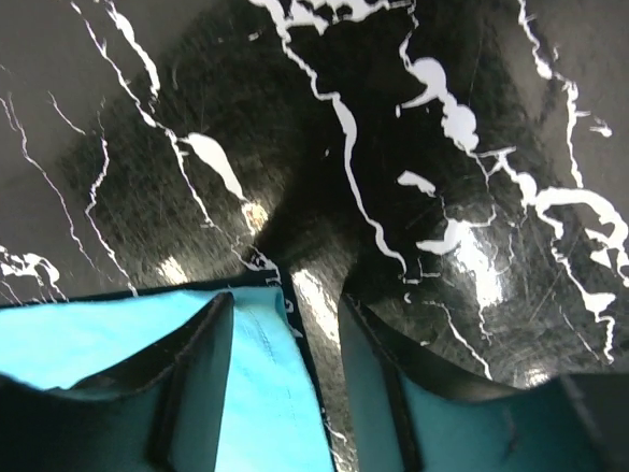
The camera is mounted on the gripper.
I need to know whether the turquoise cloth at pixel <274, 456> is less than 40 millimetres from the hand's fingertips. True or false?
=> False
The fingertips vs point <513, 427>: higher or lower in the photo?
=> Higher
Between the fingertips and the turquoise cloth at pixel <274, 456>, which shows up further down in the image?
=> The turquoise cloth at pixel <274, 456>
